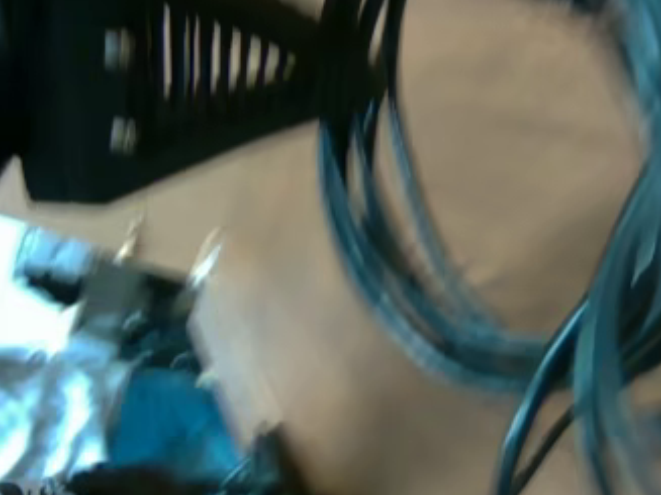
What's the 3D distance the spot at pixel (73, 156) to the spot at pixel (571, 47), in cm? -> 30.3
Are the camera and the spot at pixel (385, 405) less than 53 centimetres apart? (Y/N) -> Y
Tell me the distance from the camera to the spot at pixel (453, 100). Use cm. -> 46.5
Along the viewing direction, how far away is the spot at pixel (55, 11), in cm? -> 13.6
